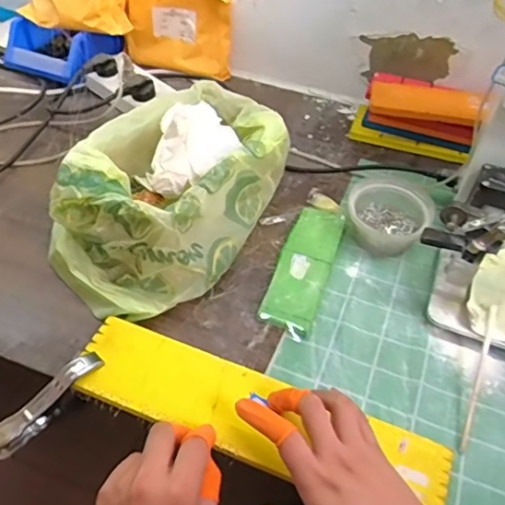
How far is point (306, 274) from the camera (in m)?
0.605
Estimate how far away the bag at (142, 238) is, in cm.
60.4
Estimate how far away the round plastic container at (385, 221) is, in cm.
64.1
